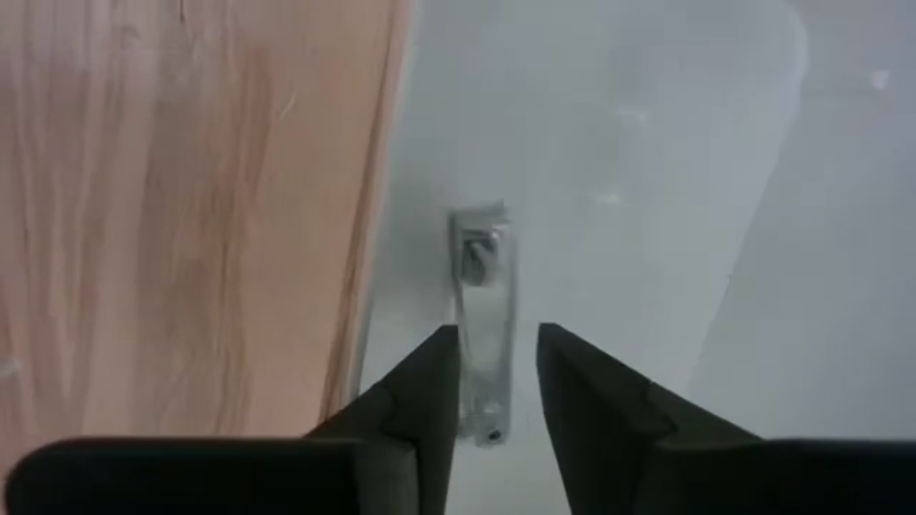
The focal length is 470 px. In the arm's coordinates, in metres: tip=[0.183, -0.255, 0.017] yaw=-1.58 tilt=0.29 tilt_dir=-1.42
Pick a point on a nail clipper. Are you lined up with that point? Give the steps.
Nail clipper: pixel (481, 322)
Going straight down, the gripper lands at: (468, 299)
Gap right in the picture ≈ 0.004 m
Gap up in the picture ≈ -0.008 m
Picture right, in the arm's axes = (cos(yaw), sin(yaw)) = (cos(-1.58), sin(-1.58)) = (-0.009, -1.000)
Picture up, in the arm's axes = (-sin(yaw), cos(yaw)) = (1.000, -0.009)
Move = gap right × picture right + gap up × picture up = 0.004 × (-0.009, -1.000) + (-0.008) × (1.000, -0.009) = (-0.008, -0.004) m
Target = tip + move = (0.183, -0.255) + (-0.008, -0.004) = (0.175, -0.259) m
Distance to move = √((-0.008)² + (-0.004)²) = 0.009 m
Lined up (within 0.02 m)? 0.009 < 0.02, so yes
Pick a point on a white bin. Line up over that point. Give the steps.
White bin: pixel (646, 170)
Going straight down, the gripper lands at: (468, 299)
Gap right in the picture ≈ 0.054 m
Gap up in the picture ≈ 0.035 m
Picture right, in the arm's axes = (cos(yaw), sin(yaw)) = (cos(-1.58), sin(-1.58)) = (-0.009, -1.000)
Picture up, in the arm's axes = (-sin(yaw), cos(yaw)) = (1.000, -0.009)
Move = gap right × picture right + gap up × picture up = 0.054 × (-0.009, -1.000) + 0.035 × (1.000, -0.009) = (0.035, -0.054) m
Target = tip + move = (0.183, -0.255) + (0.035, -0.054) = (0.218, -0.309) m
Distance to move = √(0.035² + (-0.054)²) = 0.064 m
Lined up already (within 0.02 m)? 0.064 ≥ 0.02, so no
